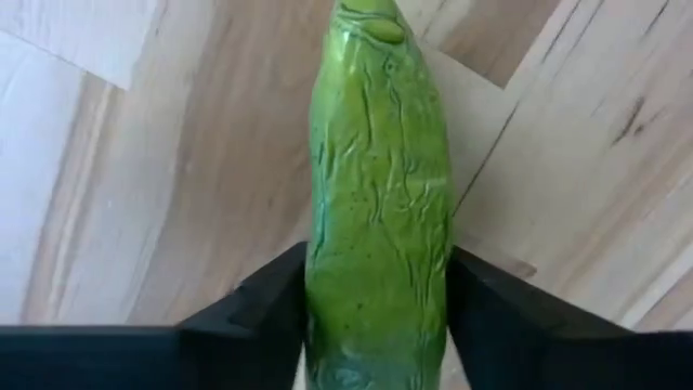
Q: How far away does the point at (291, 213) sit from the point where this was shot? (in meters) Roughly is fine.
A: 0.10
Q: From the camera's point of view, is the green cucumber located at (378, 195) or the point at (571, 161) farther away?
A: point at (571, 161)
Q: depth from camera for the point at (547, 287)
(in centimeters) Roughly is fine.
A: 12
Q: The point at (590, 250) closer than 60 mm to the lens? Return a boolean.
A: false
